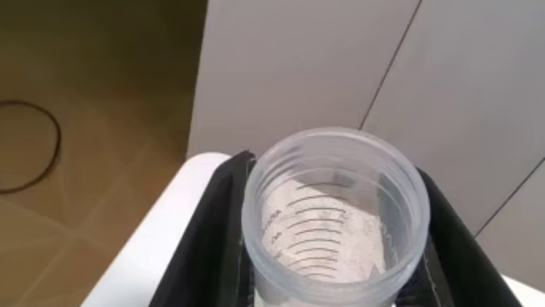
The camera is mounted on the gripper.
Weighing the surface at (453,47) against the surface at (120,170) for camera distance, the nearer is the surface at (453,47).
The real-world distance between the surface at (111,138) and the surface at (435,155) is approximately 0.8 meters.
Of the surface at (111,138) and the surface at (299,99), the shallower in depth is the surface at (299,99).
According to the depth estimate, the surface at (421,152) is 1.2 meters from the camera.
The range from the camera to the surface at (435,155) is 1.2 meters.
